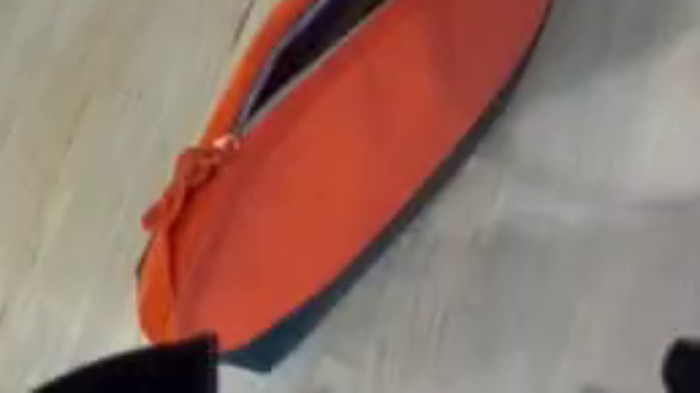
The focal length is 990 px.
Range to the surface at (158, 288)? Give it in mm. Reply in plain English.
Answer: From where the picture was taken, the surface at (158, 288) is about 352 millimeters away.
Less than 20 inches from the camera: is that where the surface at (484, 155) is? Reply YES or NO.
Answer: YES
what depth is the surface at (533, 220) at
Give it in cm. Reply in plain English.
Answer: From the viewpoint of this photo, the surface at (533, 220) is 42.3 centimeters away.
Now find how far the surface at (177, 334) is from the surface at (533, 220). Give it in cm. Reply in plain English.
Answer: Going straight from the surface at (533, 220) to the surface at (177, 334) covers 15.7 centimeters.
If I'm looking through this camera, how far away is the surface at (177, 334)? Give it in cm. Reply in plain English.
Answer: The surface at (177, 334) is at a depth of 36.0 centimeters.
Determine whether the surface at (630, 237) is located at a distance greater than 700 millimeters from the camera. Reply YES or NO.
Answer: NO
